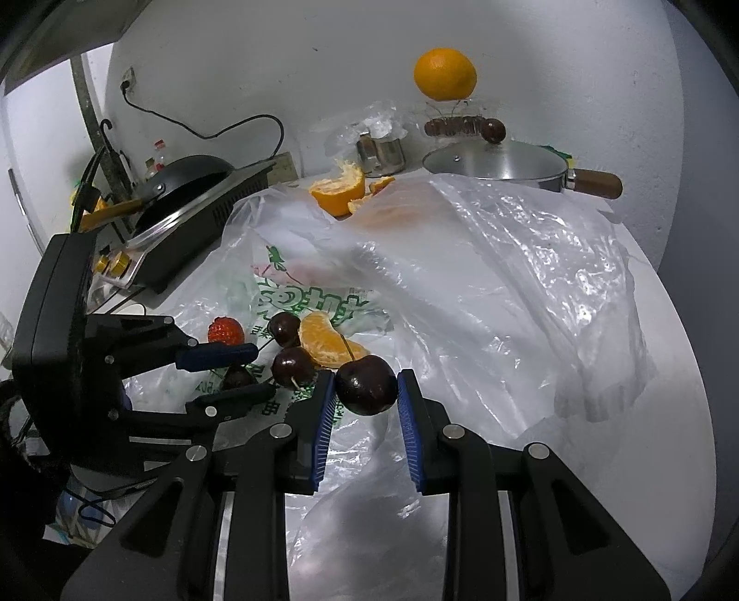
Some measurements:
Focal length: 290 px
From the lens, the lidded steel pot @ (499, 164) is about 25 cm away.
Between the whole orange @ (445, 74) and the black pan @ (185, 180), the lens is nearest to the whole orange.
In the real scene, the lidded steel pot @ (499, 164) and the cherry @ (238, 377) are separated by 31 cm, point to point.
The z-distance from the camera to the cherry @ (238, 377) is 18 cm.
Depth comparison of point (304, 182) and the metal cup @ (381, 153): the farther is point (304, 182).
